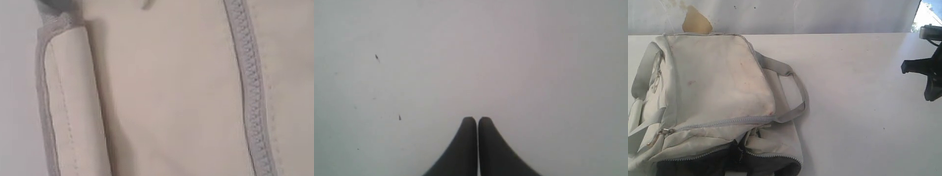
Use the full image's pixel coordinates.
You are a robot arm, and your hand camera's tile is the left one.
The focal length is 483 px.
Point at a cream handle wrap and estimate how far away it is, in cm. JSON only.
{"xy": [76, 119], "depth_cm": 25.5}
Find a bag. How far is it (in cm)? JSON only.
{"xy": [183, 90], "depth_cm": 23.5}
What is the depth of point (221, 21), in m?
0.221
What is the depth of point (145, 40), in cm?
24.8
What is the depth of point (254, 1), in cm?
20.5
